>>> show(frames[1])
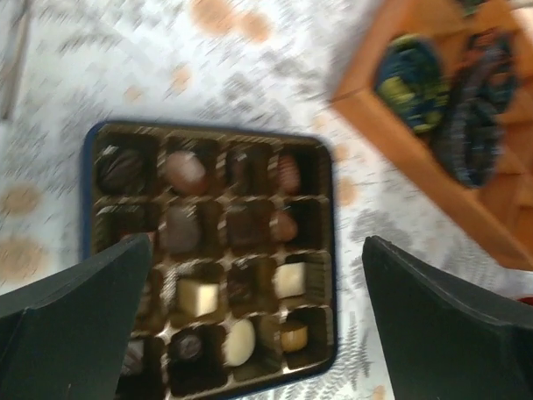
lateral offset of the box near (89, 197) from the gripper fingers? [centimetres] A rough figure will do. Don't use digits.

ten centimetres to the left

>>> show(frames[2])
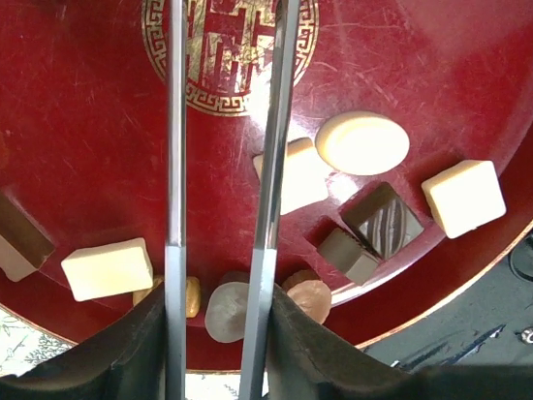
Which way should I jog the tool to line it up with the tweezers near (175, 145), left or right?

left

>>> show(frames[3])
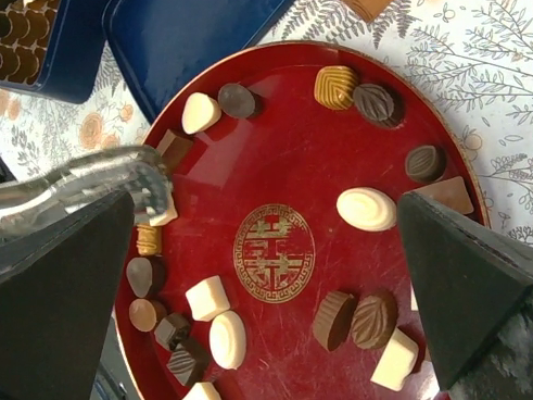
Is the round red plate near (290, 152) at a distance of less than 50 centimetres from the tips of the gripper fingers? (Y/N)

Y

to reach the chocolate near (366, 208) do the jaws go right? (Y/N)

Y

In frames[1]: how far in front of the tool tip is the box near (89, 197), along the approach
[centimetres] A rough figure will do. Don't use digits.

five centimetres

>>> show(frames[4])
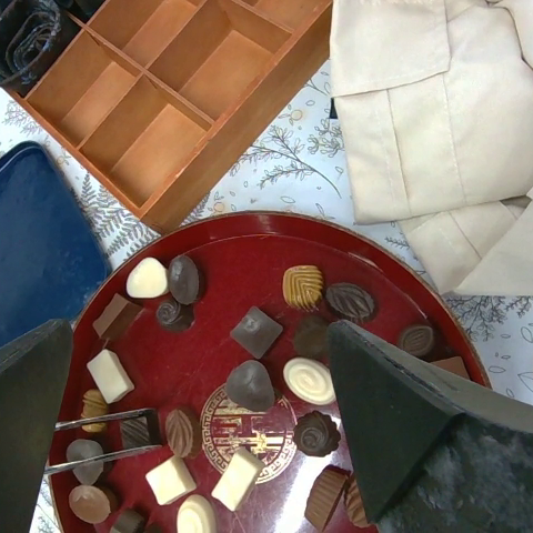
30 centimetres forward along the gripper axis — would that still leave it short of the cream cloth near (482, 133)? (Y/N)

N

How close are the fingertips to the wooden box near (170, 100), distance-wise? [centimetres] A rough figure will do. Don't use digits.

twenty-nine centimetres

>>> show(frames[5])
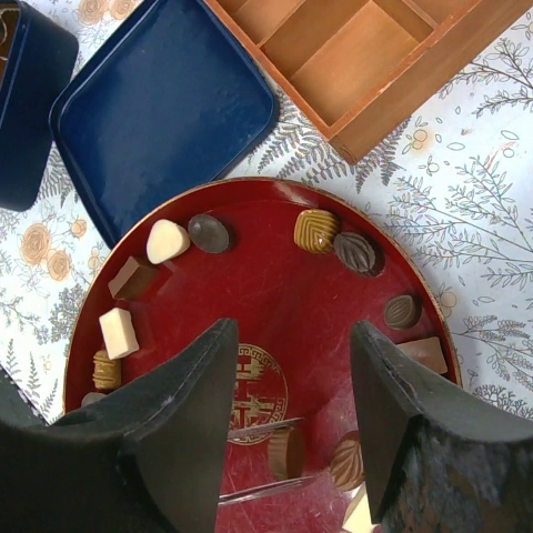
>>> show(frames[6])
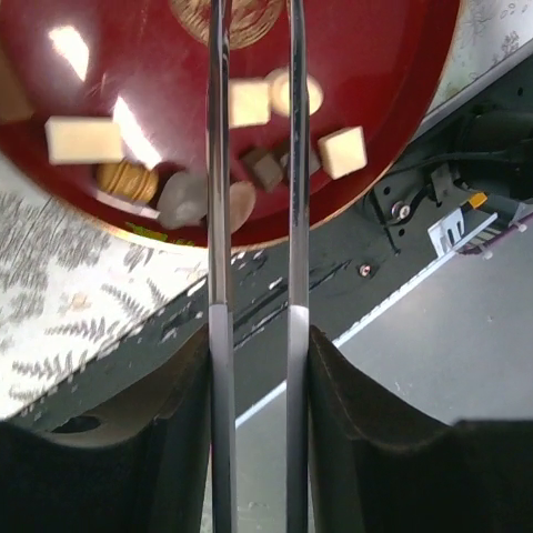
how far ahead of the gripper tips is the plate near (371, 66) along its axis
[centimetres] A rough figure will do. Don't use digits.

twenty-three centimetres

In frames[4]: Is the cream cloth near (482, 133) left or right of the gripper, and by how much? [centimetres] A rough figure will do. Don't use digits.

seventeen centimetres to the right

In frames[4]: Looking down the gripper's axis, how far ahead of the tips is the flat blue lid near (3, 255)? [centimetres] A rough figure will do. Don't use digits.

twenty-two centimetres

